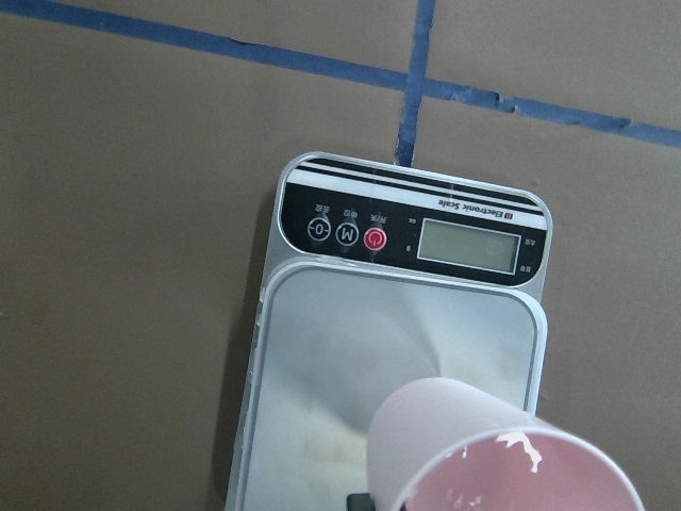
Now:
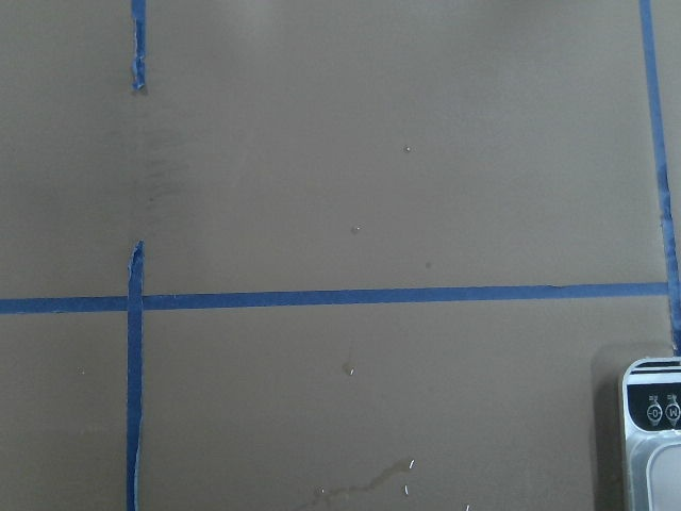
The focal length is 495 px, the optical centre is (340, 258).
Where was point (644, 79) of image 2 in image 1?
out of view
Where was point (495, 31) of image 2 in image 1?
out of view
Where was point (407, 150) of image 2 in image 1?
out of view
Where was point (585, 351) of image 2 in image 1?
[260, 140]
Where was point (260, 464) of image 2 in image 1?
out of view
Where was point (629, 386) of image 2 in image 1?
[289, 185]
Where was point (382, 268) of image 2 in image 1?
out of view
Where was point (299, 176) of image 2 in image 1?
out of view
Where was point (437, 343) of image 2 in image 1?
[39, 78]
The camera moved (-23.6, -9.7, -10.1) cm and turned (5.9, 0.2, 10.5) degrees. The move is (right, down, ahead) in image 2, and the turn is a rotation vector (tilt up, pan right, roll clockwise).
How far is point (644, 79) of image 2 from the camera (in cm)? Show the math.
Same point in image 1: out of view, so can't triangulate
Estimated depth ≈ 39.7 cm
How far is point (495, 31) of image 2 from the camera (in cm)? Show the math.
Same point in image 1: out of view, so can't triangulate
Estimated depth ≈ 38.5 cm
